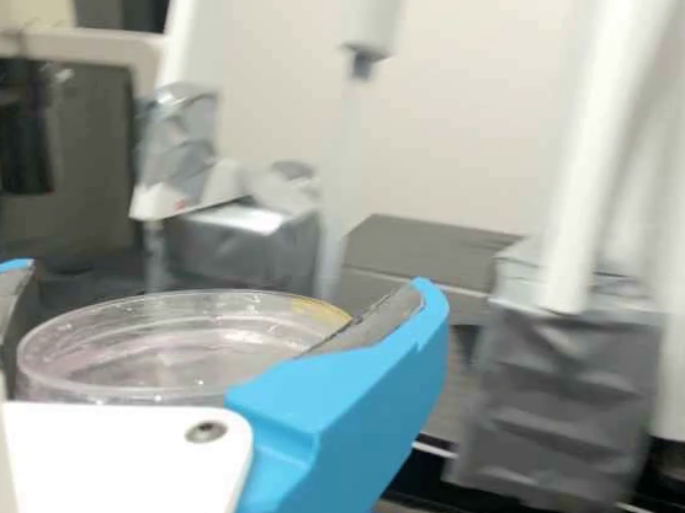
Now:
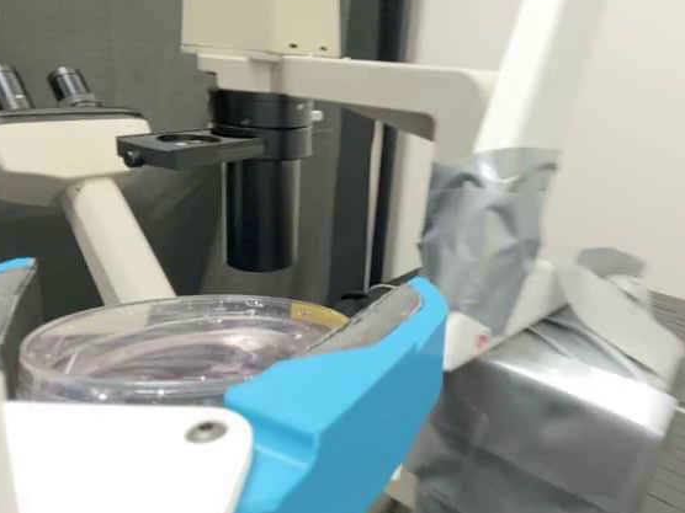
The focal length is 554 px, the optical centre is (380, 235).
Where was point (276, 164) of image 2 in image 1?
[33, 111]
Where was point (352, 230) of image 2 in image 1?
hidden
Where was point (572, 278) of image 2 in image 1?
[255, 176]
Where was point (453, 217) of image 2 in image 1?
[149, 128]
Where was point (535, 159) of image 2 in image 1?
[197, 92]
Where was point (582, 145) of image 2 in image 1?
[334, 108]
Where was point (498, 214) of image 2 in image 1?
[173, 124]
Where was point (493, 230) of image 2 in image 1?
[172, 134]
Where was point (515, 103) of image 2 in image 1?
[177, 58]
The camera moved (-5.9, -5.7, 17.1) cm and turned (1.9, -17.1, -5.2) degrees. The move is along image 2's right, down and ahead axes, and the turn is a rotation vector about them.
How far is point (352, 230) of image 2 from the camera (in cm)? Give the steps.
Match in image 1: hidden, so can't triangulate
Depth: about 108.4 cm
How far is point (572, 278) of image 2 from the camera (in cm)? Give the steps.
Match in image 1: (255, 176)
Lens distortion: small
Corrected for the turn = (255, 176) rotated by (-1.9, 17.1, 5.2) degrees = (427, 192)
Disparity in x = 427 - 572 = -145 px
Pixels from centre = 427 - 380 = 47 px
Depth = (focal length * move right - pixels from centre * move ahead) / disparity = (554 * (-5.9) - 47 * 17.1) / (-145) = (-3268.6 - 803.7) / (-145) = -4072.3 / (-145) = 28.1 cm
